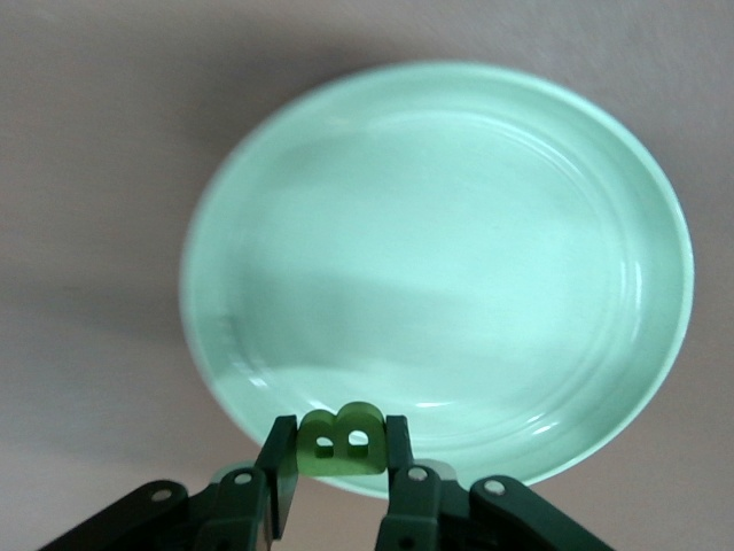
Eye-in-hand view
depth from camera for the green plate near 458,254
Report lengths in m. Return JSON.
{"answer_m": 0.186}

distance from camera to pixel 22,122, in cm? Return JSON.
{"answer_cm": 17.8}

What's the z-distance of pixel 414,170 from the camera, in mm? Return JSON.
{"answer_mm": 172}

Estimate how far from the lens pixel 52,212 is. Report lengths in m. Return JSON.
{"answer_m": 0.195}

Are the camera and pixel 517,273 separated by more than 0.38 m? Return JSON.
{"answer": false}

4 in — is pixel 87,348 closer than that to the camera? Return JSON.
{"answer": false}

